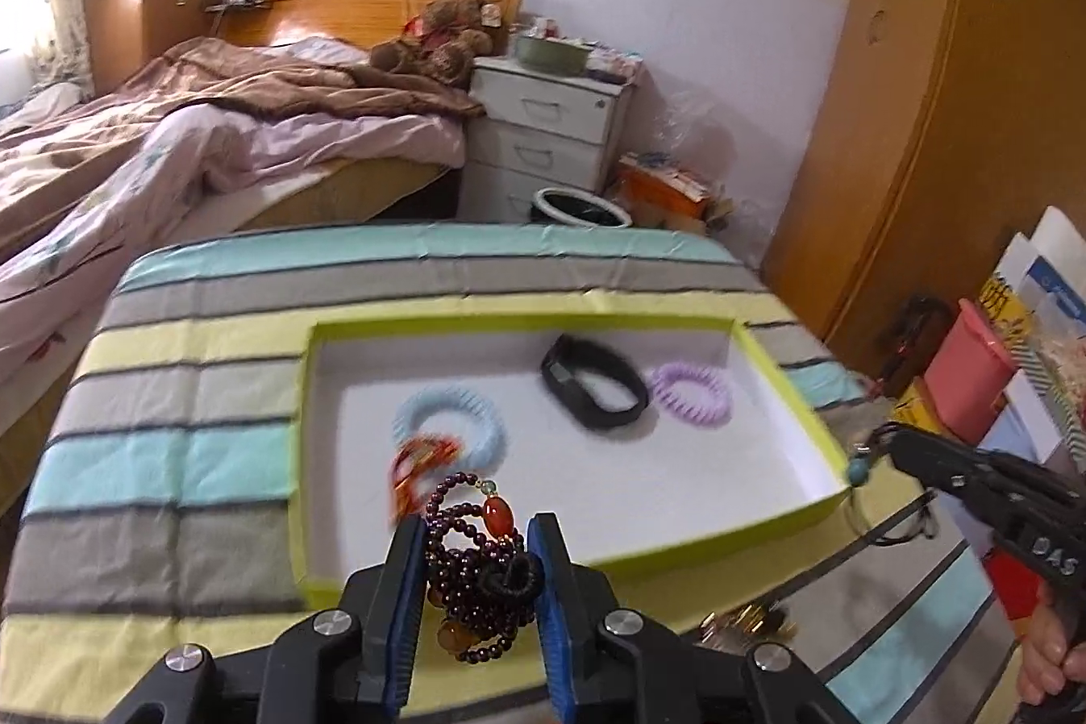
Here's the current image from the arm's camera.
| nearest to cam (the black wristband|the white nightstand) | The black wristband. |
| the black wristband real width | 6.4 centimeters. |
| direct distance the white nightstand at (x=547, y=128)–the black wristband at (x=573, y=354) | 110.7 centimeters. |
